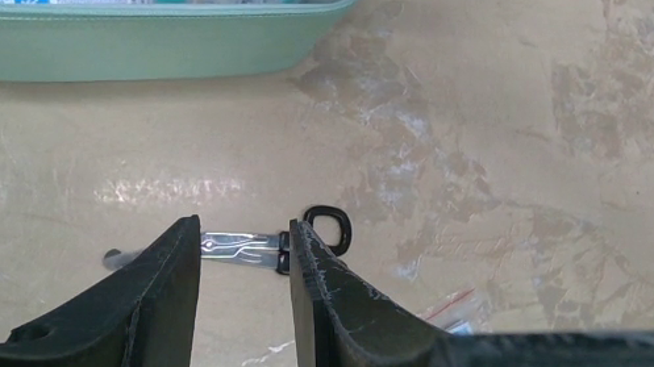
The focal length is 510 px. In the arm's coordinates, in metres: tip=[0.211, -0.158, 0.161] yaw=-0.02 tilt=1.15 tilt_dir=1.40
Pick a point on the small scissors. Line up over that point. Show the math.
Small scissors: pixel (327, 222)
Where the gripper would land: (163, 264)
Offset right in the picture ≈ 0.101 m
Offset up in the picture ≈ 0.028 m
Picture right, in the arm's axes = (cos(yaw), sin(yaw)) = (cos(-0.02), sin(-0.02)) = (1.000, -0.020)
Picture up, in the arm's axes = (-sin(yaw), cos(yaw)) = (0.020, 1.000)
Move = offset right × picture right + offset up × picture up = 0.101 × (1.000, -0.020) + 0.028 × (0.020, 1.000) = (0.102, 0.026) m
New position = tip + move = (0.211, -0.158) + (0.102, 0.026) = (0.313, -0.132) m
Length of the move = √(0.102² + 0.026²) = 0.105 m
Lined up before the move (within 0.02 m)? 0.105 ≥ 0.02, so no
